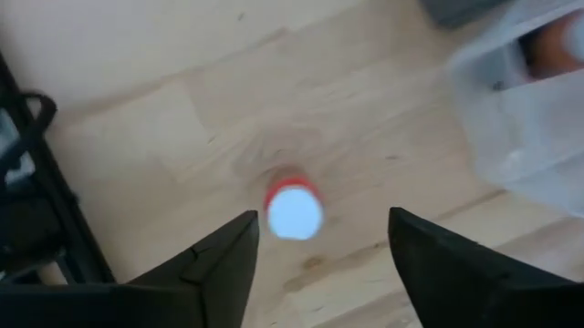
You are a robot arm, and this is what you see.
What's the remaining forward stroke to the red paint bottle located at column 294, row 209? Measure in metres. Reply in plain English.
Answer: Ignoring sideways offset, the red paint bottle located at column 294, row 209 is ahead of the fingertips along the gripper's axis by 0.040 metres.
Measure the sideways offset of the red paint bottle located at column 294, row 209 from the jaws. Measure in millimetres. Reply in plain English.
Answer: The left-right offset of the red paint bottle located at column 294, row 209 with respect to the end effector is 10 millimetres left.
